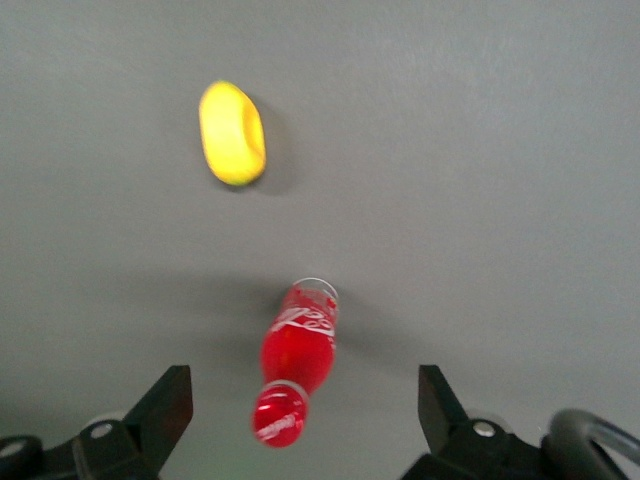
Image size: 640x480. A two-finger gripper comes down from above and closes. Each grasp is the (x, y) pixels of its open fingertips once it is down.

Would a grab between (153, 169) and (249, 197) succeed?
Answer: No

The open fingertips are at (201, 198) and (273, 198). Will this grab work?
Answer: No

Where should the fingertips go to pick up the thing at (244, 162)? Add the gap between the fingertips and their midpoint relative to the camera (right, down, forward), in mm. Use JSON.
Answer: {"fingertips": [[200, 138], [271, 131]], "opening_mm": 60, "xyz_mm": [-74, -88, 321]}

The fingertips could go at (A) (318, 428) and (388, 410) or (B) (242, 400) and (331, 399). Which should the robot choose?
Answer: B

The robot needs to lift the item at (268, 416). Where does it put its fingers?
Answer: [[243, 381], [327, 401]]

